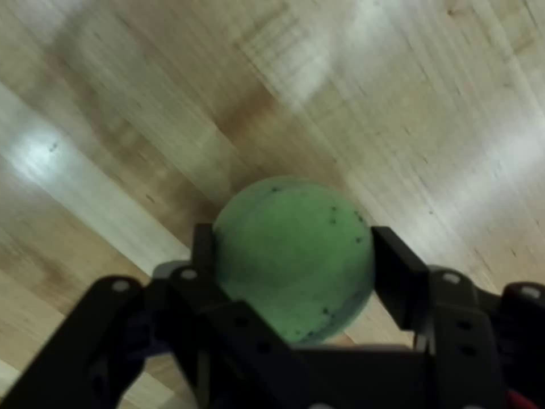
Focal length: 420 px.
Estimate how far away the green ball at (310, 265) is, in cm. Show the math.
Actual size ~ 6.3 cm
Edge pixels: (230, 200), (363, 308)
Apparent size = sqrt((363 - 230)**2 + (308 - 200)**2) = 171 px
Distance from the camera = focal length * actual size / apparent size = 420 * 6.3 / 171 = 15.5 cm
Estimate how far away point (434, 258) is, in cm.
21.8
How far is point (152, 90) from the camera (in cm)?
17.5
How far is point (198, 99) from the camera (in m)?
0.177
